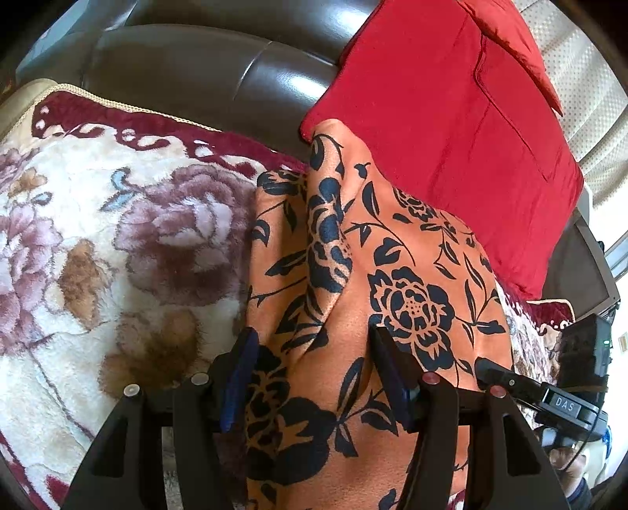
### Measured from the camera, is point (270, 63) farther than the floral blanket near (118, 235)? True or false?
true

### i need the depth for the orange garment near (393, 255)
Give it in inches. A rough figure will do. Tell me briefly.
Roughly 6 inches.

### How far does the orange garment near (393, 255) sit from the floral blanket near (118, 235) (inches)? A rough figure will do. Answer in a sentence.
They're about 7 inches apart.

### What distance separates the red cushion near (451, 118) from the camera (inches)? A rough figure will do. Answer in a sentence.
The red cushion near (451, 118) sits about 12 inches away.

### What's the spatial distance between point (439, 291) and the red cushion near (451, 118) (inches)? A rough figure will do. Tell me briefly.
Roughly 13 inches.

